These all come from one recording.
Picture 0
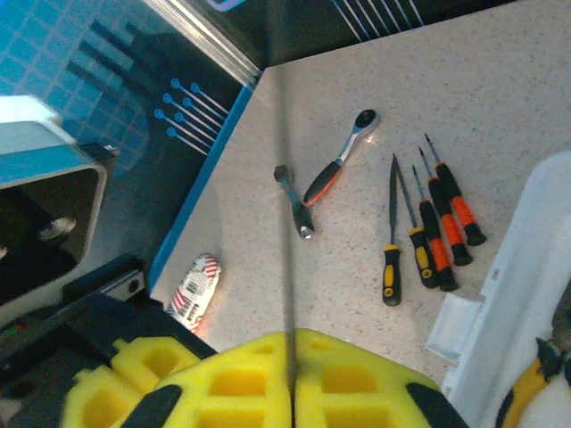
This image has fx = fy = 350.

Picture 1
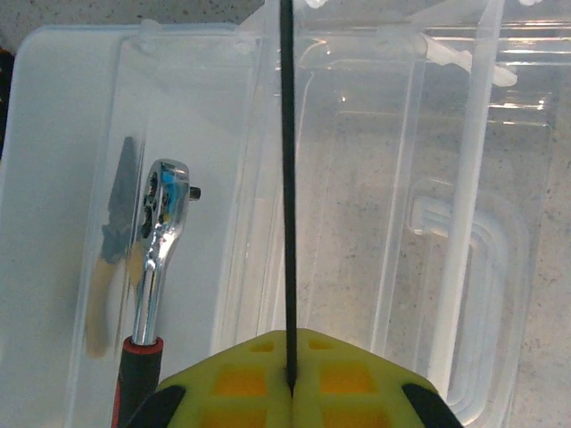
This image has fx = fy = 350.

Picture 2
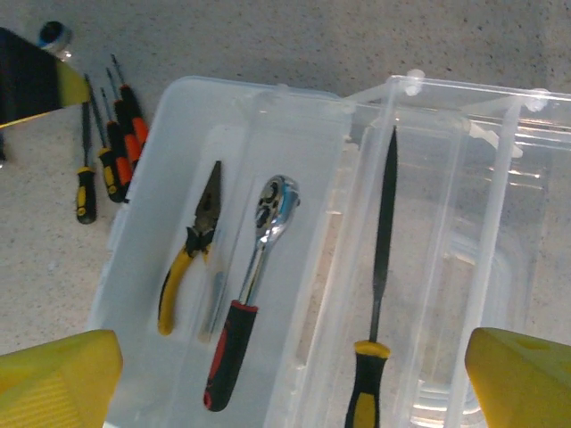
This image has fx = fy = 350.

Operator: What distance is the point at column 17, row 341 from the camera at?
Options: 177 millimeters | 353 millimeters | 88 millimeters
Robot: 353 millimeters
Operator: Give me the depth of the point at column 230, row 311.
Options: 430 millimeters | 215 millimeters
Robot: 215 millimeters
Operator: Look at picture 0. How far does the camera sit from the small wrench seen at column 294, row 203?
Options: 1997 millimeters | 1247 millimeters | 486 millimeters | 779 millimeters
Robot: 486 millimeters
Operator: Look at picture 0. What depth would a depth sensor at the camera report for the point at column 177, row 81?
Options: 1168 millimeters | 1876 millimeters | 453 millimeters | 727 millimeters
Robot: 727 millimeters
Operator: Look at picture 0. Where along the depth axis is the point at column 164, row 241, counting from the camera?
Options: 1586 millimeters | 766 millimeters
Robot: 766 millimeters
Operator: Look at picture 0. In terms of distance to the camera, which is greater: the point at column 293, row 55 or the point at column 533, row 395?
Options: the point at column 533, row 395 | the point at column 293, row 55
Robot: the point at column 293, row 55
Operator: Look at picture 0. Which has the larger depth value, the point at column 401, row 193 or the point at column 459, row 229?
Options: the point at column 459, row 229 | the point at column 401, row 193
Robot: the point at column 401, row 193
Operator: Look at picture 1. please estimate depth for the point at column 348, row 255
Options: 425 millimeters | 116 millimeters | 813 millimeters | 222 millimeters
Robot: 222 millimeters
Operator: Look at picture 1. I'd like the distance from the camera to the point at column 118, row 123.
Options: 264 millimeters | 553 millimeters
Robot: 264 millimeters
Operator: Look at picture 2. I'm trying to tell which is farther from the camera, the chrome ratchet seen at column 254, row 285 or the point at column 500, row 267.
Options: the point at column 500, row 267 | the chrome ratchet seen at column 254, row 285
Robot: the point at column 500, row 267
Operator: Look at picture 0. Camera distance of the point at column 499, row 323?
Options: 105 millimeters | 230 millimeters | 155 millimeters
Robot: 230 millimeters
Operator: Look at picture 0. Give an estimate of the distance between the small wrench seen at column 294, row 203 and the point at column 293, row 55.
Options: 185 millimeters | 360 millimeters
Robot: 360 millimeters
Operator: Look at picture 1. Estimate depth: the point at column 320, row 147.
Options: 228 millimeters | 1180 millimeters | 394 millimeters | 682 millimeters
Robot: 228 millimeters
